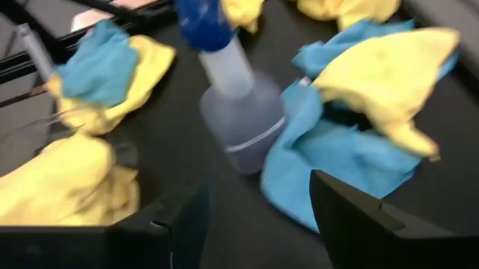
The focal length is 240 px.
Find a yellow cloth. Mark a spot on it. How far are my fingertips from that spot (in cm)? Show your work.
Where the fingertips would meet: at (264, 177), depth ≈ 10.9 cm
Yellow cloth: at (379, 77), depth ≈ 33.4 cm
Ahead = object depth - fingertip depth = 33.4 - 10.9 = 22.5 cm
Right of the fingertips ≈ 18.2 cm
Down from the fingertips ≈ -10.1 cm
Straight-line distance = √(ahead² + right² + down²) = √(22.5² + 18.2² + (-10.1)²) = 30.7 cm
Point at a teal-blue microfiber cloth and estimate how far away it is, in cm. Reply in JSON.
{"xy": [95, 74], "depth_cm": 47.0}
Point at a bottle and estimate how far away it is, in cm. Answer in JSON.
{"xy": [242, 111], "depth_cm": 24.9}
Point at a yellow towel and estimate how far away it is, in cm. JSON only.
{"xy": [67, 190], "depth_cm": 28.1}
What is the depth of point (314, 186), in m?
0.099
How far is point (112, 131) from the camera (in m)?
0.469
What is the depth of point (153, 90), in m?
0.498
